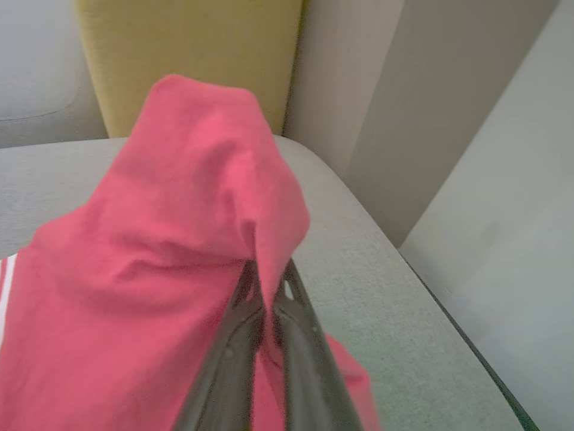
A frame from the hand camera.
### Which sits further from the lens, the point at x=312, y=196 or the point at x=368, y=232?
The point at x=312, y=196 lies farther out.

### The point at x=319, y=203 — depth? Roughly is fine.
0.32 m or so.

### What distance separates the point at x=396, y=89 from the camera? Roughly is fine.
I'd estimate 0.38 m.

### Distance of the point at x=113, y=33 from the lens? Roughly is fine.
Its depth is about 0.36 m.

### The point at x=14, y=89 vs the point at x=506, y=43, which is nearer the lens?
It looks like the point at x=506, y=43 is nearer.

